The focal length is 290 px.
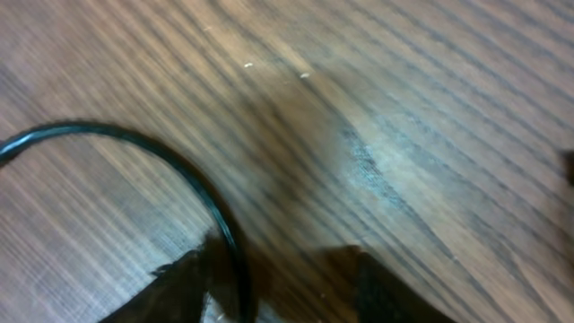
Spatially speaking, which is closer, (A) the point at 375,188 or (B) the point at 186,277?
(B) the point at 186,277

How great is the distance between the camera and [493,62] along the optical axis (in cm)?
9.5

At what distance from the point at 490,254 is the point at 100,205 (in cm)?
13.5

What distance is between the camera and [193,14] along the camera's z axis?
0.326 feet

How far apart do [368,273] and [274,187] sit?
0.128ft

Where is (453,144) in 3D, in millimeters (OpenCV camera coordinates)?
(56, -5, 96)

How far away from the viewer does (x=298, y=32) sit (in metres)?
0.098

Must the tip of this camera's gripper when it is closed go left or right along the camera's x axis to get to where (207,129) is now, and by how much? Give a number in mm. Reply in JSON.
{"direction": "left", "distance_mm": 26}

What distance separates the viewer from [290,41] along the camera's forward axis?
9.8cm

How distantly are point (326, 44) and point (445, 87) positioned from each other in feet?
0.137

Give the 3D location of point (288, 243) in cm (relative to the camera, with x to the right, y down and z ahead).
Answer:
(0.1, 2.8, 9.9)

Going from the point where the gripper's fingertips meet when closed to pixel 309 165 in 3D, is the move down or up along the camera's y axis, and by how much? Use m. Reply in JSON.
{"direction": "up", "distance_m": 0.033}

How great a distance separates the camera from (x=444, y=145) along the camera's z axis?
9.6 centimetres

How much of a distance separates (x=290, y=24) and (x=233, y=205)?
0.211 feet

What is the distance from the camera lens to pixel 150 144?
101 mm

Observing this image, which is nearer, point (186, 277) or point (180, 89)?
point (186, 277)

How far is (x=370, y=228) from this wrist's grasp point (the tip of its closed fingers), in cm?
3.2

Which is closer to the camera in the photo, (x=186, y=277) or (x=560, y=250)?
(x=186, y=277)

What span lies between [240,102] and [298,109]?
20 mm

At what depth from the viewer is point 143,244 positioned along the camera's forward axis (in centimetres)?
10.2

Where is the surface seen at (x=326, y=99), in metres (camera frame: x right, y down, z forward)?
(0.014, -0.020, 0.098)

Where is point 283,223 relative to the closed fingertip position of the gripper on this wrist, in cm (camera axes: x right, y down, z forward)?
(0.0, -1.3, 0.4)

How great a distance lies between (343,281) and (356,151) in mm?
44

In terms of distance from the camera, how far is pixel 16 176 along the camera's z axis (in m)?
0.103

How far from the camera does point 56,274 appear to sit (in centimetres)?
10.3
